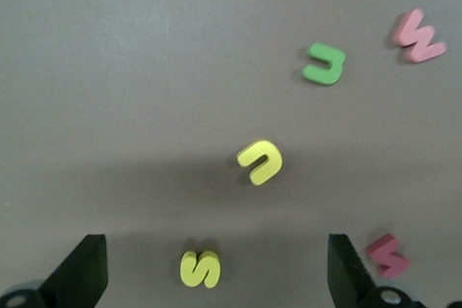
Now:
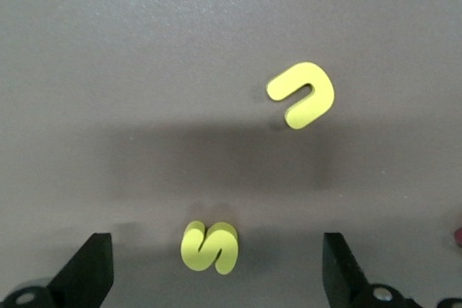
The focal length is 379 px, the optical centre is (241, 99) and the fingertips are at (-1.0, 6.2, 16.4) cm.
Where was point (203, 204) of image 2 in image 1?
[195, 238]
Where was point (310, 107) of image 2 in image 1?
[266, 171]
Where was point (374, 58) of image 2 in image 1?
[307, 136]
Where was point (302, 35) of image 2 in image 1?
[259, 120]
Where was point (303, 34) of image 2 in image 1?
[260, 119]
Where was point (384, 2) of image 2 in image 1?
[312, 99]
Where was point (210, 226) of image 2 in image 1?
[200, 253]
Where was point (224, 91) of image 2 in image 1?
[208, 159]
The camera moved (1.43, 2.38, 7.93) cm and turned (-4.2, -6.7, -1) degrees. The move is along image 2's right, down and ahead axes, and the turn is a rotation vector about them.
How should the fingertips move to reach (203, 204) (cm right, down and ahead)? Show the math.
Match in image 1: (195, 238)
Lens distortion: small
With the camera's turn undone = (195, 238) rotated by (4.2, 6.7, 1) degrees = (238, 206)
Parallax in x = 238 - 203 = 35 px
Pixels from centre = 238 - 241 = -3 px
Depth = (focal length · move right - pixels from centre · move ahead) / parallax = (379 · 1.43 - (-3) · 7.93) / 35 = (541.97 - (-23.79)) / 35 = 565.76 / 35 = 16.2 cm
Right of the camera = (x - centre x) · depth / focal length = (203 - 241) · 16.2 / 379 = -1.6 cm
Down from the camera = (y - centre y) · depth / focal length = (204 - 99) · 16.2 / 379 = 4.5 cm
Offset = (right, down, depth) - fingertips = (-1.6, 4.5, 16.2) - (-1.0, 6.2, 16.4) = (-0.6, -1.7, -0.2) cm
Would closing now pinch that exact spot? maybe
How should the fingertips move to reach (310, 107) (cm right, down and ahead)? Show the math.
Match in image 1: (266, 171)
Lens distortion: small
With the camera's turn undone = (266, 171) rotated by (4.2, 6.7, 1) degrees = (310, 144)
Parallax in y = 144 - 107 = 37 px
Pixels from centre = 144 - 99 = 45 px
Depth = (focal length · move down - pixels from centre · move ahead) / parallax = (379 · 2.38 - 45 · 7.93) / 37 = (902.02 - 356.85) / 37 = 545.17 / 37 = 14.7 cm
Right of the camera = (x - centre x) · depth / focal length = (310 - 241) · 14.7 / 379 = 2.7 cm
Down from the camera = (y - centre y) · depth / focal length = (107 - 99) · 14.7 / 379 = 0.3 cm
Offset = (right, down, depth) - fingertips = (2.7, 0.3, 14.7) - (-1.0, 6.2, 16.4) = (3.7, -5.9, -1.7) cm
Would closing now pinch that exact spot? no
